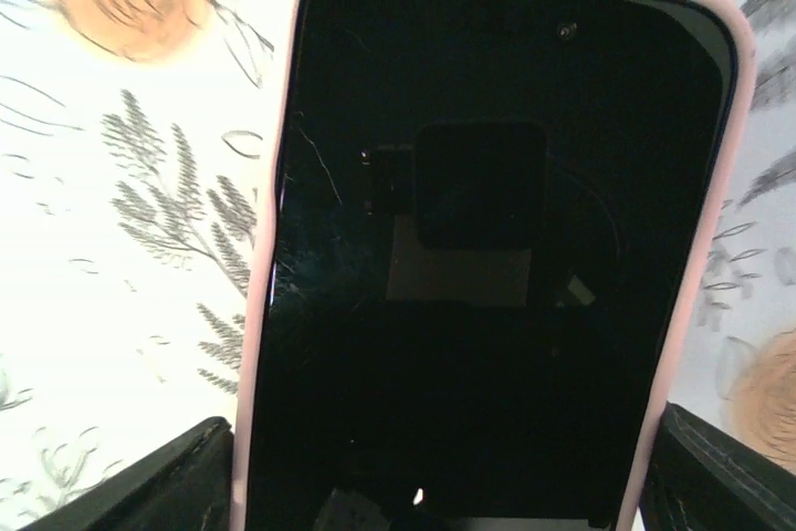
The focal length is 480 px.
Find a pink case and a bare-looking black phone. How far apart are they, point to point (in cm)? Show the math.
Pink case: pixel (681, 323), depth ≈ 8.4 cm
Bare-looking black phone: pixel (505, 124), depth ≈ 7.8 cm
Difference across the image ≈ 4.6 cm
Depth difference = 8.4 - 7.8 = 0.6 cm
Distance = √(difference across the image² + depth difference²) = √(4.6² + 0.6²) = 4.6 cm
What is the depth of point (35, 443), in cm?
10.0
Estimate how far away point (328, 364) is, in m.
0.09
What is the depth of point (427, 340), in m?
0.08
